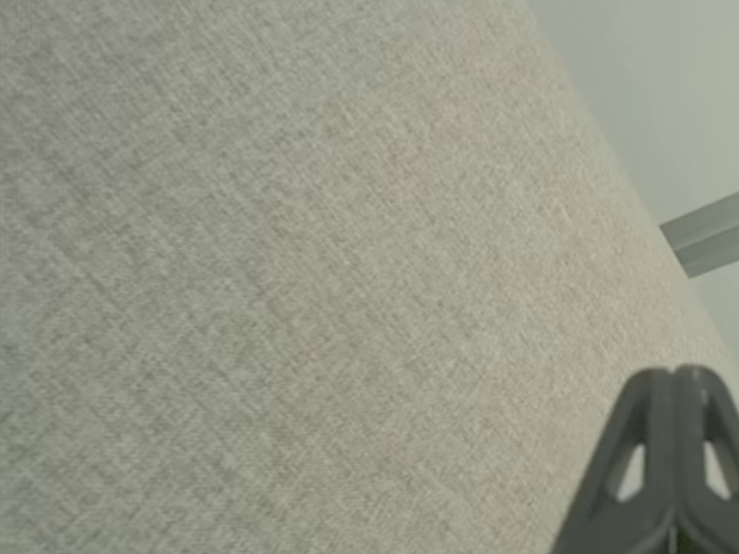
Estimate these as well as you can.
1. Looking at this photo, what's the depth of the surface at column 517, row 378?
Roughly 25.2 cm.
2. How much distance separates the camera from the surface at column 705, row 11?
Roughly 61.5 cm.
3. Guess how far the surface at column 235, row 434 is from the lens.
Roughly 17.8 cm.
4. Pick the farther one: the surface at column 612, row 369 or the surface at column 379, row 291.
The surface at column 612, row 369.
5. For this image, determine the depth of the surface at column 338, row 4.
Roughly 26.1 cm.
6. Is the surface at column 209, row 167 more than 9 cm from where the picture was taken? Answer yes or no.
Yes.
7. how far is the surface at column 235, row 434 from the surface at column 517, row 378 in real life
Roughly 10.0 cm.
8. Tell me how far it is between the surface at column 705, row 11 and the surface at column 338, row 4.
Roughly 45.8 cm.
